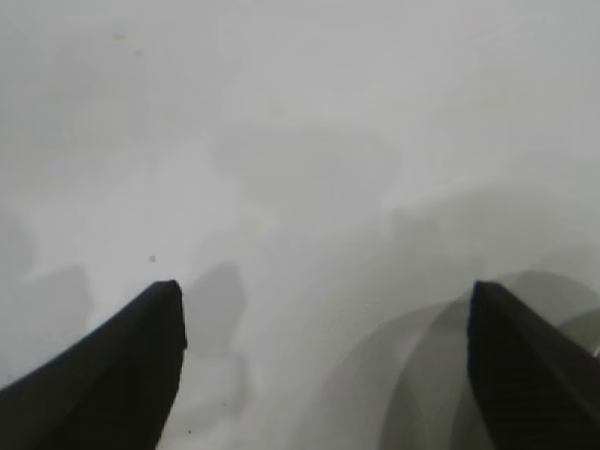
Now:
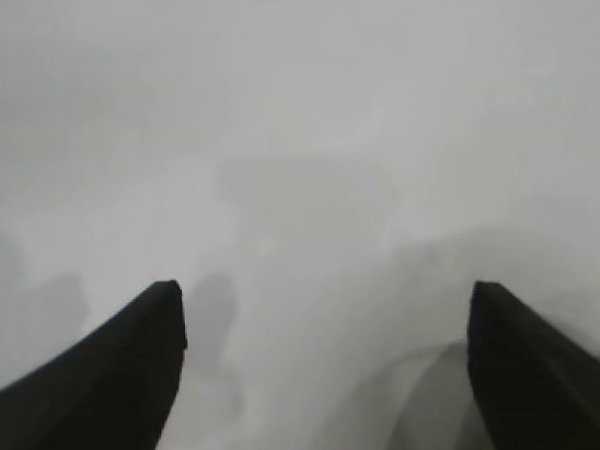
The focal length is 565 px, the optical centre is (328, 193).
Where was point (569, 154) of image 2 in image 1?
[567, 110]
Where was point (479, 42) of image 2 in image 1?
out of view
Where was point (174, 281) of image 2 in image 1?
on the gripper
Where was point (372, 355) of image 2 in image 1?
[373, 317]
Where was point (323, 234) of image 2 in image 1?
[320, 201]
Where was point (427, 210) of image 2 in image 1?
[424, 172]
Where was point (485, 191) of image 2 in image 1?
[482, 150]
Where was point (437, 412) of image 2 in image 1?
[439, 370]
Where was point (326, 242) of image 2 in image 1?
[323, 208]
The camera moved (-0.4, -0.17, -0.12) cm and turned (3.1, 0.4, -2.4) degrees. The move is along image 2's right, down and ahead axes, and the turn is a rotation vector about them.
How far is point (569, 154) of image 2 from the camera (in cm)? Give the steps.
Match in image 1: (567, 110)
Lens distortion: small
Without the rotation = (567, 110) rotated by (-3.1, -0.4, 2.4) degrees = (564, 151)
Disparity in x = 564 - 569 = -5 px, too small to triangulate
Depth ≈ 38.2 cm
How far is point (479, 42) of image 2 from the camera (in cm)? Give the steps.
Match in image 1: out of view, so can't triangulate
Depth ≈ 37.7 cm
